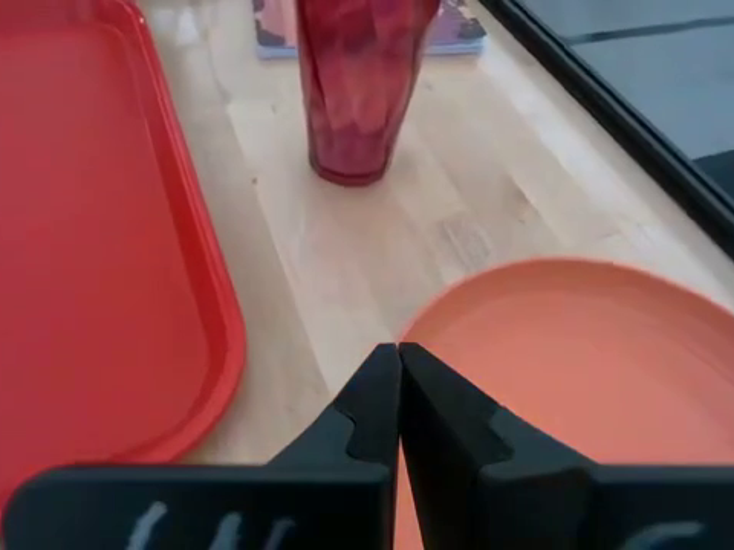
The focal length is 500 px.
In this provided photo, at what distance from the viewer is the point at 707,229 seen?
1.156ft

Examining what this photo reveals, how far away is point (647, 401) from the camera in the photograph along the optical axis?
0.272 metres

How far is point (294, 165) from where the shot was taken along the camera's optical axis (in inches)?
13.79

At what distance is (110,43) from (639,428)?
18.92 inches

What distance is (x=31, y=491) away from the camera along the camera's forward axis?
34 millimetres

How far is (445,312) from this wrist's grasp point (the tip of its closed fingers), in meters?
0.162

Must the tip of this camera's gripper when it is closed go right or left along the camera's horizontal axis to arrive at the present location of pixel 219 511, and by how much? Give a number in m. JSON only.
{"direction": "left", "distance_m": 0.016}

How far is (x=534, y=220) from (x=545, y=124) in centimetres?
11.1

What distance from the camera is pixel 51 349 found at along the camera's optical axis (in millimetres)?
252

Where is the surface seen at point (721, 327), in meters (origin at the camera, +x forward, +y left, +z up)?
(0.278, -0.195, -0.029)

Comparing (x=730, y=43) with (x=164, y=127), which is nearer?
(x=164, y=127)

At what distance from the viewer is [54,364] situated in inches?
9.74

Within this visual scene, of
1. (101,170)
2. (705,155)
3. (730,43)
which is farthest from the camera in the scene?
(730,43)

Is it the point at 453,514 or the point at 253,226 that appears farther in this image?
the point at 253,226

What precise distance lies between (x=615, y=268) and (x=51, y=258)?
1.079ft

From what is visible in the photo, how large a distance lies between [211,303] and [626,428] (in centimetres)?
22.7

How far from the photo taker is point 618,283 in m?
0.288

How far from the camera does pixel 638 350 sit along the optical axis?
289 millimetres

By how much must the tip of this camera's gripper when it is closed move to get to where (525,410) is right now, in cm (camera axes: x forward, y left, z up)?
(15.2, -7.7, -5.2)

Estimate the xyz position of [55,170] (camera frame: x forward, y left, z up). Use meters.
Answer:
(0.324, 0.211, 0.071)

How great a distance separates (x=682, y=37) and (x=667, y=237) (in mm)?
2448

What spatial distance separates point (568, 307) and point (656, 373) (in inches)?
2.34

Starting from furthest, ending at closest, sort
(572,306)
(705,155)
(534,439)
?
(705,155)
(572,306)
(534,439)

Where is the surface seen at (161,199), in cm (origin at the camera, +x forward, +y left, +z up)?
(31.8, 13.5, 5.0)

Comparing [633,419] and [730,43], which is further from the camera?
[730,43]

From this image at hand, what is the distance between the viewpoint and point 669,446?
25.8 centimetres

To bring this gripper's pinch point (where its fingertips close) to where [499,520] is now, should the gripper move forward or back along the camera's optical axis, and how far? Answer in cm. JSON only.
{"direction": "back", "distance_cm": 5.7}
